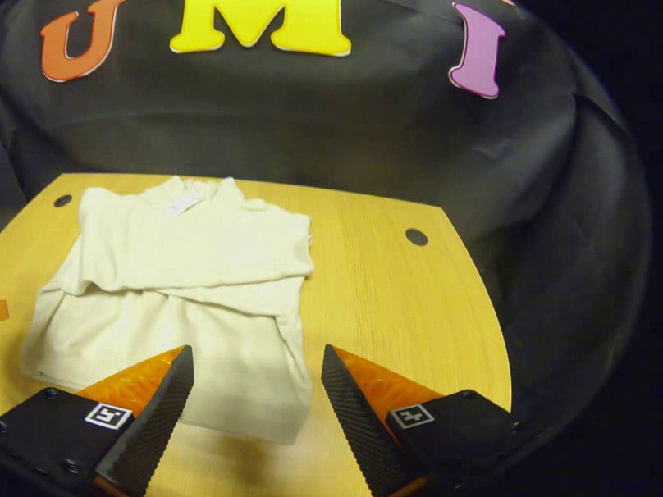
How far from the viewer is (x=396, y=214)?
26.19 inches

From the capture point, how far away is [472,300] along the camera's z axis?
0.501 metres

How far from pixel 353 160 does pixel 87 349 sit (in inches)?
26.70

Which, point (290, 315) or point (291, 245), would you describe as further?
point (291, 245)

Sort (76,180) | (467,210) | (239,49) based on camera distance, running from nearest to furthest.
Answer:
(239,49), (76,180), (467,210)

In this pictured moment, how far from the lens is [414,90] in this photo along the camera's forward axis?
1.536 ft

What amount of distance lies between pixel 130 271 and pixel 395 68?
0.681 m

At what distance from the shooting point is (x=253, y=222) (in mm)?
495

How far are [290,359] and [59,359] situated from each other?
34.0 cm

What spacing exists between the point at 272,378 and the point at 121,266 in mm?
304

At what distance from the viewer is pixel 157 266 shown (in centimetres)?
35.5

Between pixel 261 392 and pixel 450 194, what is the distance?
712mm

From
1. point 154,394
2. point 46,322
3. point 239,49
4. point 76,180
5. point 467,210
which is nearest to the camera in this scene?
point 154,394

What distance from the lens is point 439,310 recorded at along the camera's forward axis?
18.01 inches

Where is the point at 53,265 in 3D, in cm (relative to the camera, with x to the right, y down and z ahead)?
(-49.7, 4.2, 27.3)

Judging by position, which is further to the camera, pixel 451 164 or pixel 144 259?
pixel 451 164

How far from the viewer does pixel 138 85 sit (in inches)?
13.92

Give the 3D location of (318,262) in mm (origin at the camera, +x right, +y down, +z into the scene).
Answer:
(-22, 27, 470)

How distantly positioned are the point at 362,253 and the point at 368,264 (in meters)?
0.031

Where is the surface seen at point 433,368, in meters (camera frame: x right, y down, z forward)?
(0.179, 0.212, 0.361)

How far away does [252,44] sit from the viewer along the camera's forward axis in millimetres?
354

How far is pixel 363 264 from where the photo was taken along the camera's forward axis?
495 millimetres

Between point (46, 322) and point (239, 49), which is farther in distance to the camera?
point (239, 49)
